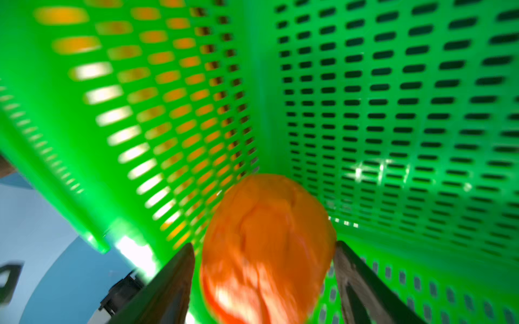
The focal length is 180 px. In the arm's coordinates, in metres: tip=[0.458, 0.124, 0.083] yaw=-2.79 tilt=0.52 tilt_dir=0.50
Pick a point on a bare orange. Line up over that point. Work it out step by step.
Bare orange: at (266, 238)
Spot straight below the gripper: (260, 256)
Error right in the image ≈ 0.001 m
Error up in the image ≈ 0.010 m
Image right, in the arm's axes = (cos(yaw), sin(yaw)) = (cos(-2.79), sin(-2.79)) = (-0.939, -0.344)
Image up, in the arm's axes = (-sin(yaw), cos(yaw)) = (0.344, -0.939)
Move = error right · image right + error up · image up = 0.001 · (-0.939, -0.344) + 0.010 · (0.344, -0.939) = (0.003, -0.010) m
Goal = tip + move = (0.458, 0.124) + (0.003, -0.010) = (0.461, 0.114) m
Distance to move = √(0.003² + (-0.010)²) = 0.010 m
Lined up before moving (within 0.02 m)? 0.010 < 0.02, so yes
